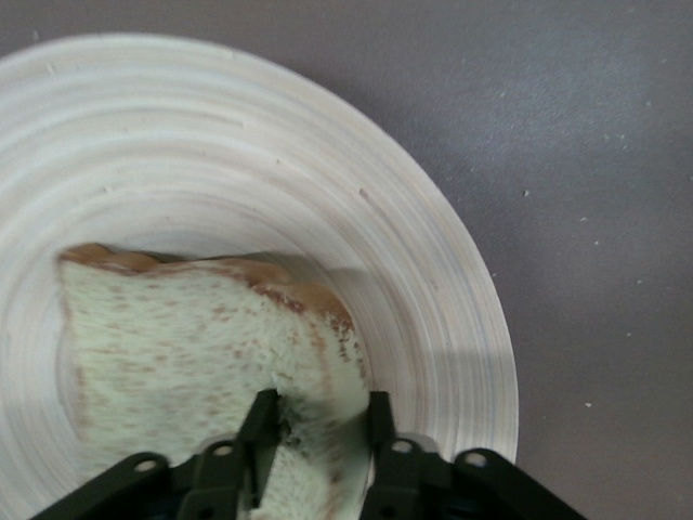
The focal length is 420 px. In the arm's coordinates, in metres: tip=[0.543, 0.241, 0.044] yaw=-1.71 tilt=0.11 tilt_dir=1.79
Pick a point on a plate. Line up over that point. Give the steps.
Plate: at (188, 148)
Where the gripper would land: (321, 414)
Gap right in the picture ≈ -0.052 m
Gap up in the picture ≈ 0.104 m
Picture right, in the arm's axes = (cos(yaw), sin(yaw)) = (cos(-1.71), sin(-1.71)) = (-0.139, -0.990)
Picture up, in the arm's axes = (-sin(yaw), cos(yaw)) = (0.990, -0.139)
Move = gap right · picture right + gap up · picture up = -0.052 · (-0.139, -0.990) + 0.104 · (0.990, -0.139) = (0.110, 0.037) m
Target = tip + move = (0.543, 0.241) + (0.110, 0.037) = (0.653, 0.278) m
Length of the move = √(0.110² + 0.037²) = 0.116 m
Lined up before the move (within 0.02 m)? 0.116 ≥ 0.02, so no
